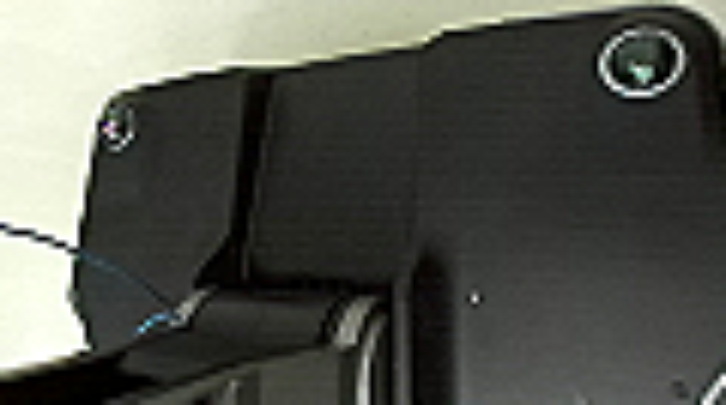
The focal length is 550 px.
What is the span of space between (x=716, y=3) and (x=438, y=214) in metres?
0.460

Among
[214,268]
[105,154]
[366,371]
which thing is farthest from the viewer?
[105,154]

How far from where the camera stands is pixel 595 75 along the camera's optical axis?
0.425 m

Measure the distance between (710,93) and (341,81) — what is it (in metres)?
0.320

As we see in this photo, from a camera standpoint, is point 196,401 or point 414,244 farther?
point 414,244

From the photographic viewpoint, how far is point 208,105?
58.5 cm

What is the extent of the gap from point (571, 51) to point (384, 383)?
29.0 cm

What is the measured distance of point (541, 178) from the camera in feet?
1.413

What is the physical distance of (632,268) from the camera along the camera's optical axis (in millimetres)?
405

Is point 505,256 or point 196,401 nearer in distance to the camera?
point 196,401

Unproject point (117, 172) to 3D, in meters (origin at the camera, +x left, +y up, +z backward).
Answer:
(0.289, 0.036, -0.624)

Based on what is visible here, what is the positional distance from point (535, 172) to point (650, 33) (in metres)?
0.128

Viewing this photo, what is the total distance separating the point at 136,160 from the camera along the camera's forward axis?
614mm

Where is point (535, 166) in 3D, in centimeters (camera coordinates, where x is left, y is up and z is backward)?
(-13.2, 2.9, -43.3)

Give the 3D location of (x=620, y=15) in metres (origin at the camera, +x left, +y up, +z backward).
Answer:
(-0.193, 0.142, -0.422)

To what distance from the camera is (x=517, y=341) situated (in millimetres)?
419

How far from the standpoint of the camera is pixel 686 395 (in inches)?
14.97

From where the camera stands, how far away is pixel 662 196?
402mm

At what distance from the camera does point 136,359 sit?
0.345 meters

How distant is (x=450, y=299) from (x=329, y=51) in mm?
514

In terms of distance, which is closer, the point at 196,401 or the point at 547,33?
the point at 196,401

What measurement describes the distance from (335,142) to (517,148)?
0.189 m

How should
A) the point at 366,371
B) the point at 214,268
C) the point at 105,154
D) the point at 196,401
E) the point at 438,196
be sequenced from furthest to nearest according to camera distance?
1. the point at 105,154
2. the point at 214,268
3. the point at 438,196
4. the point at 366,371
5. the point at 196,401
